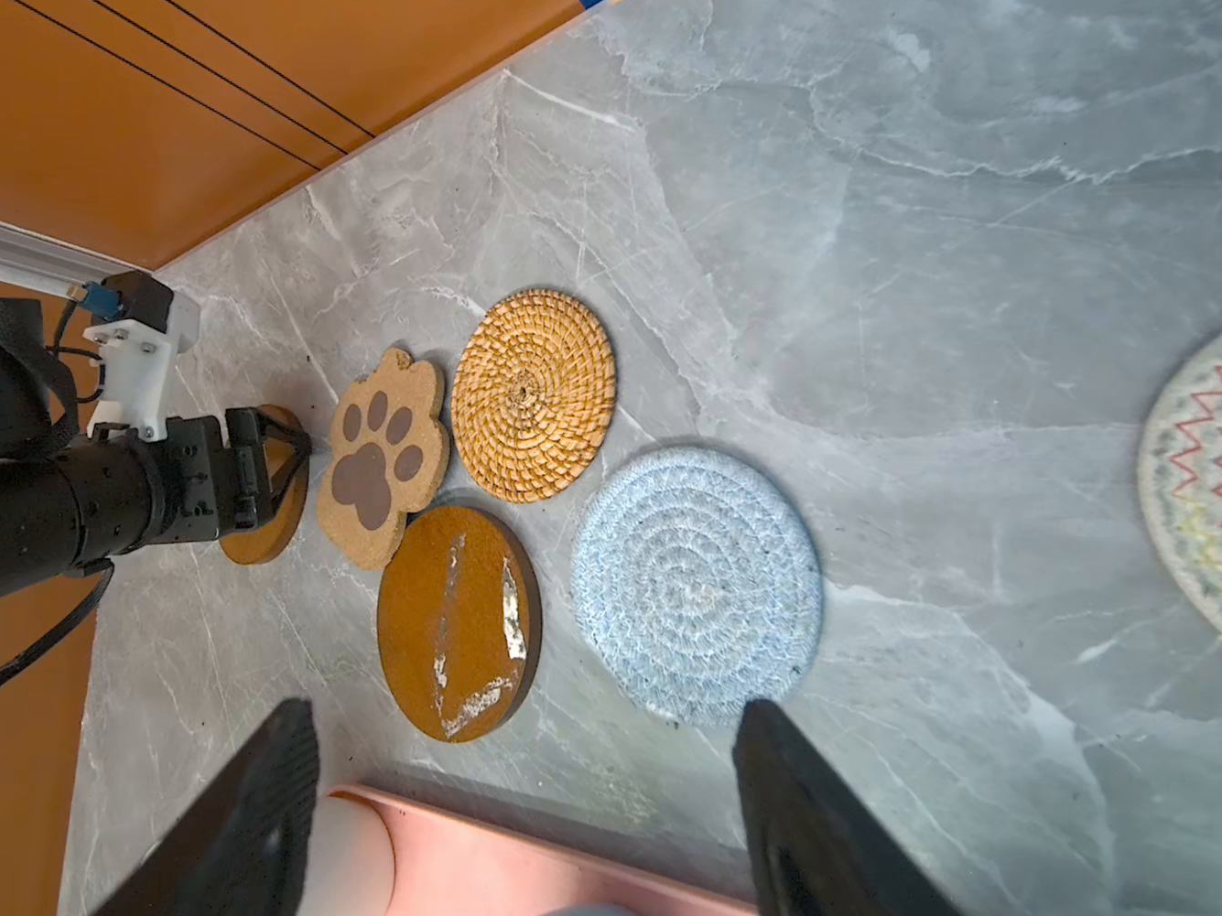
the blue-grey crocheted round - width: 104 mm.
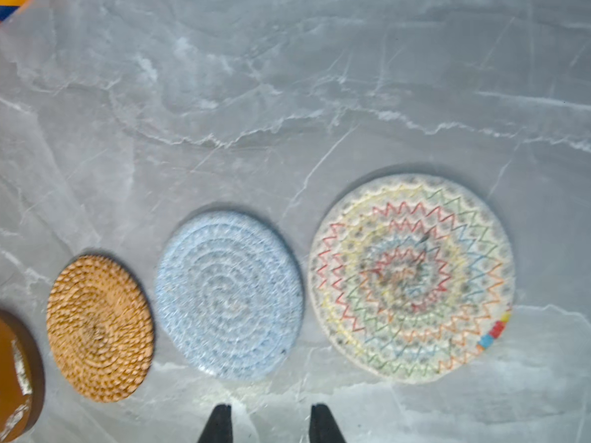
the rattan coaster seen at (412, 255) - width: 107 mm.
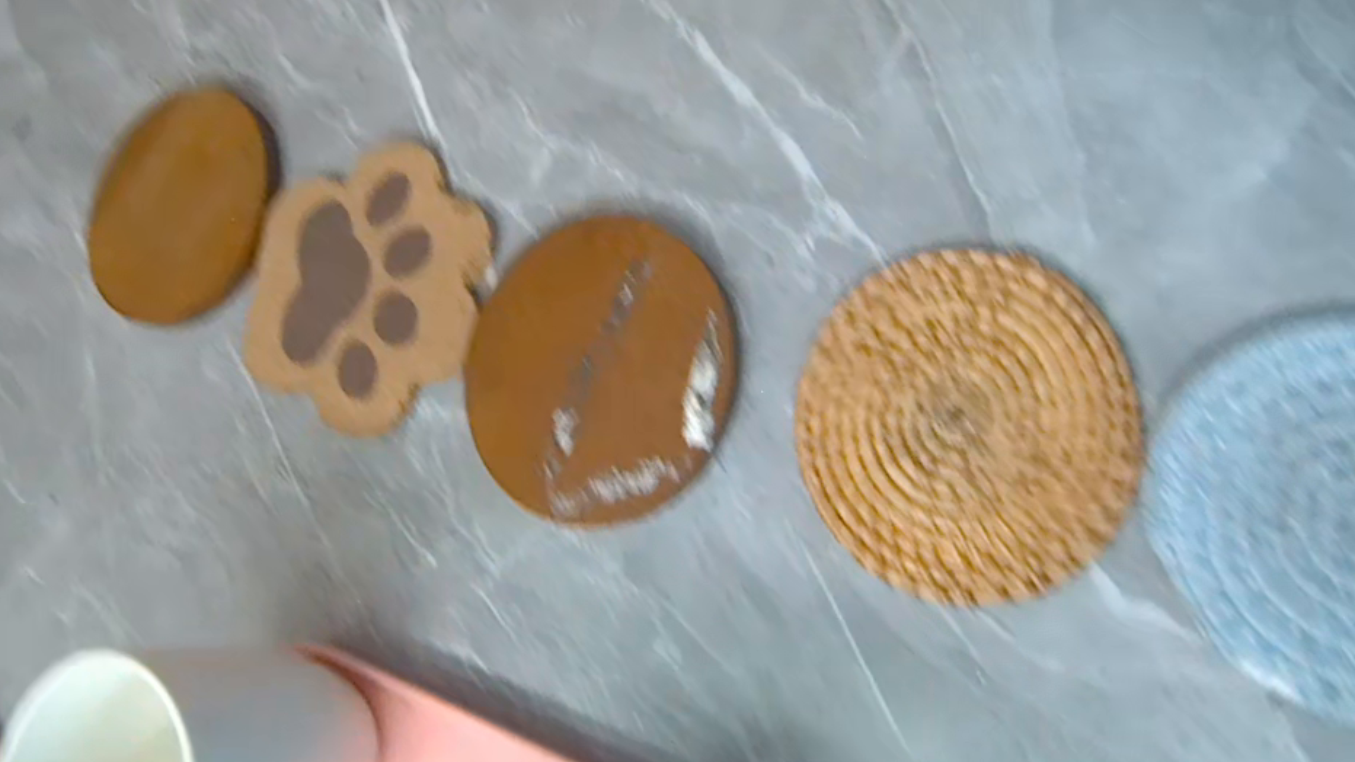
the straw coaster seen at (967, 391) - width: 106 mm.
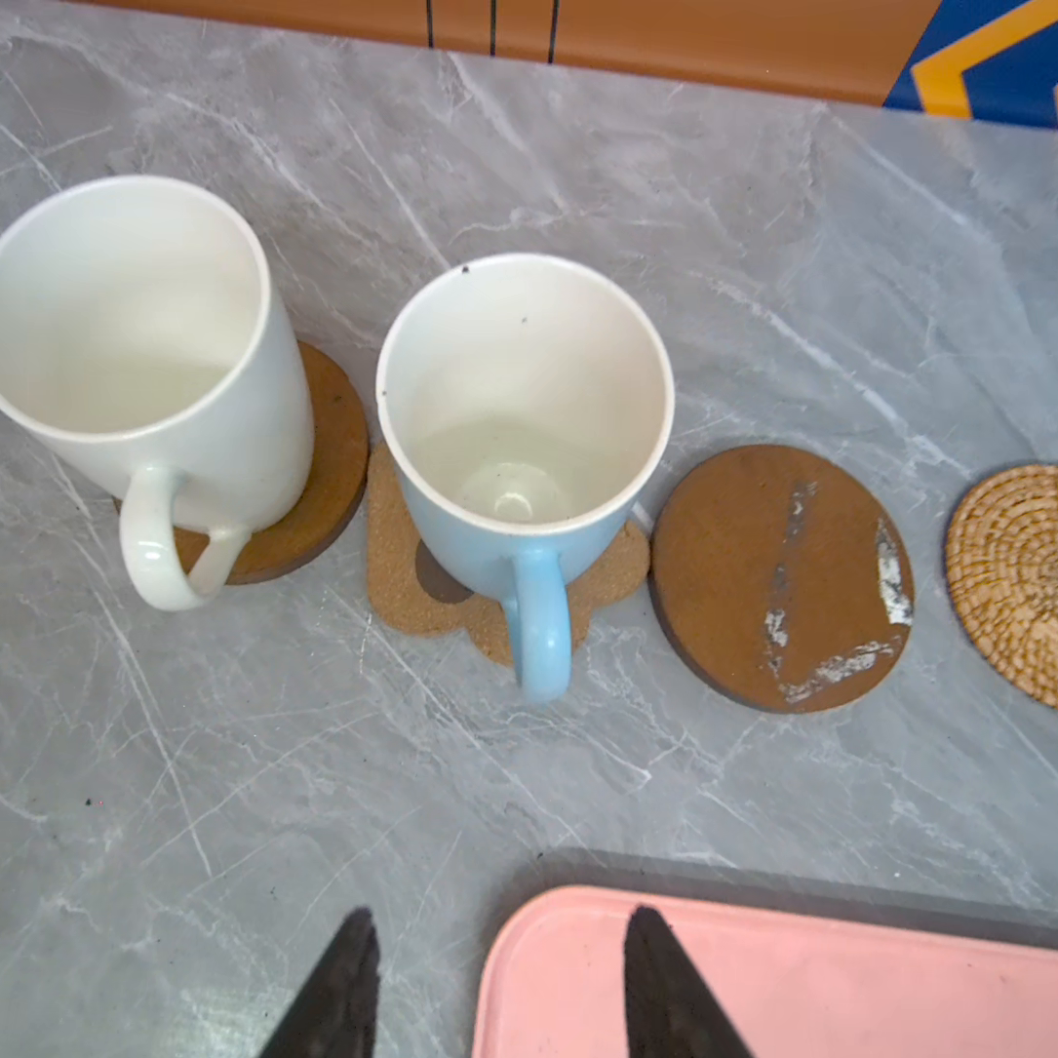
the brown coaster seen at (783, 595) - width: 109 mm.
